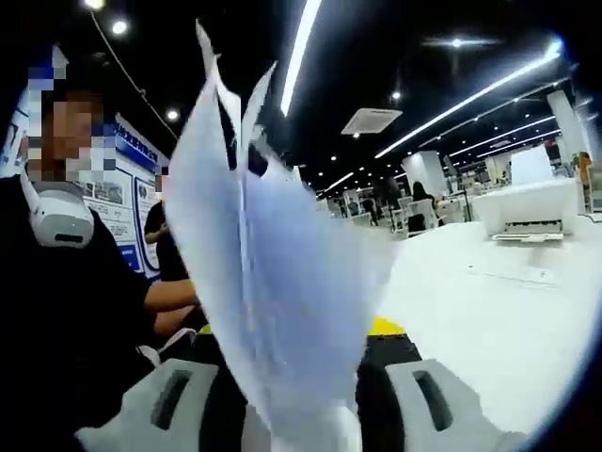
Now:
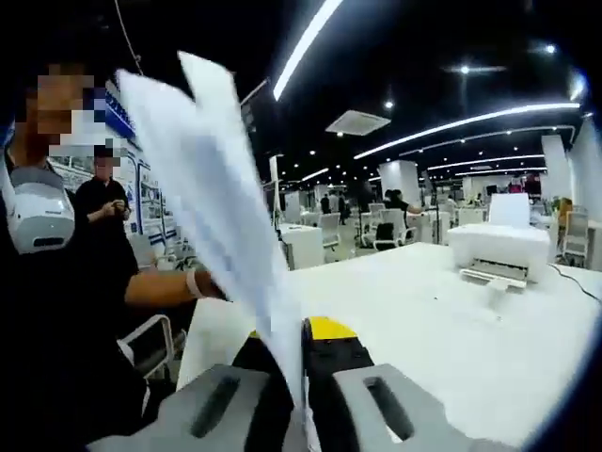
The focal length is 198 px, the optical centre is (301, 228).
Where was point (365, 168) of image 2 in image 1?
[389, 166]
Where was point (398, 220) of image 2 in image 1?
[428, 211]
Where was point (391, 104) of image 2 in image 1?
[398, 94]
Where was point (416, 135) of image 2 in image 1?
[430, 122]
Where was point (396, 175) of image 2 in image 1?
[420, 168]
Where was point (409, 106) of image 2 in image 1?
[416, 93]
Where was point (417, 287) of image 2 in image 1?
[450, 261]
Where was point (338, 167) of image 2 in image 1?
[362, 169]
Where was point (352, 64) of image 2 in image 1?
[350, 62]
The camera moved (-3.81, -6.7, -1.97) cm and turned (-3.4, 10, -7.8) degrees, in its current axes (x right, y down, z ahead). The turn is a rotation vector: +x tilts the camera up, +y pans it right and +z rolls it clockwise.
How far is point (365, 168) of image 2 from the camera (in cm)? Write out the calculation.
In image 1: (389, 166)
Lens distortion: too large to triangulate
Estimated depth ≈ 529.6 cm
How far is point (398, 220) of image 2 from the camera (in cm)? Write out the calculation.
In image 1: (428, 211)
Lens distortion: too large to triangulate
Estimated depth ≈ 222.4 cm
